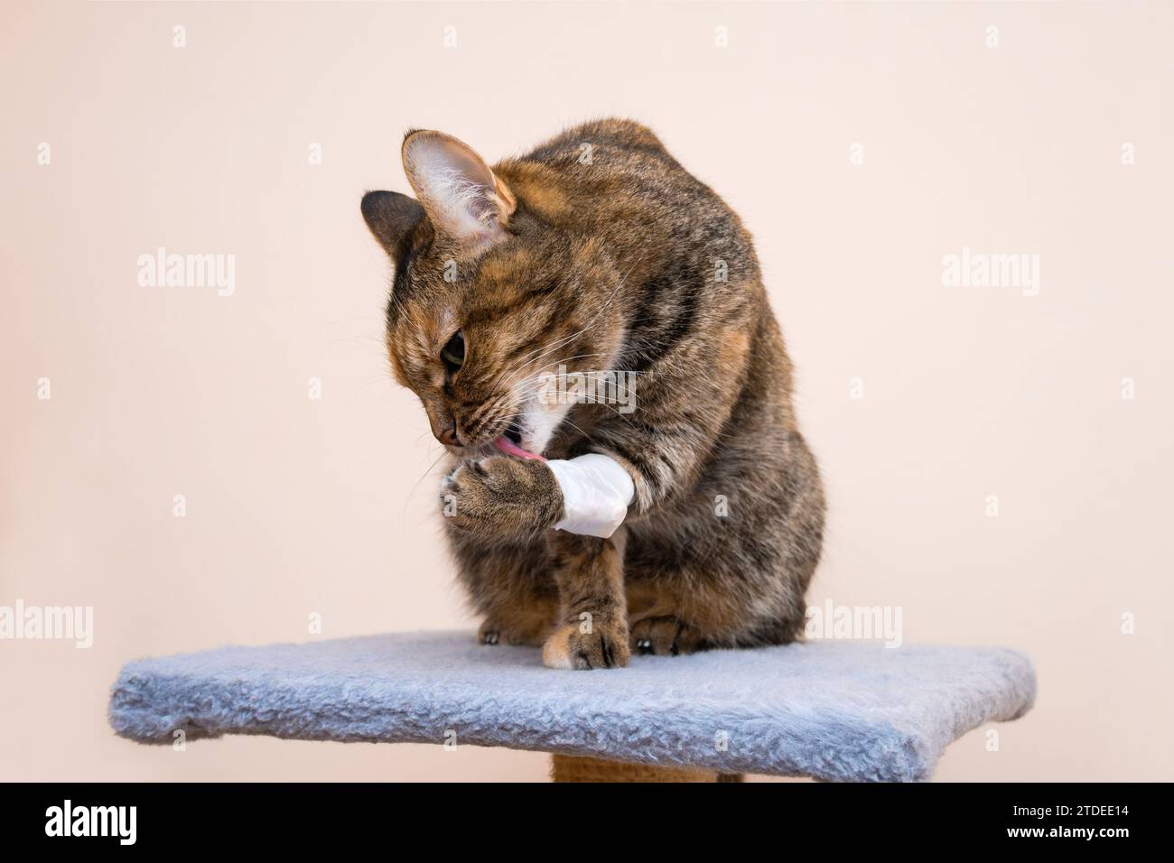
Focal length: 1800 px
The cat tree post at (626, 770) from the cat tree platform at (595, 709), distance?
1: 12.4 inches
2: 6.5 inches
3: 23.7 inches
4: 3.4 inches

2: 6.5 inches

Please estimate how far the brown tabby cat at (602, 308) lies from pixel (171, 713).
1: 10.7 inches
2: 30.8 inches
3: 52.2 inches
4: 18.2 inches

1: 10.7 inches

What is the distance between the camera and the brown tabby cat at (602, 308)?
1: 33.1 inches
2: 16.9 inches

1: 33.1 inches

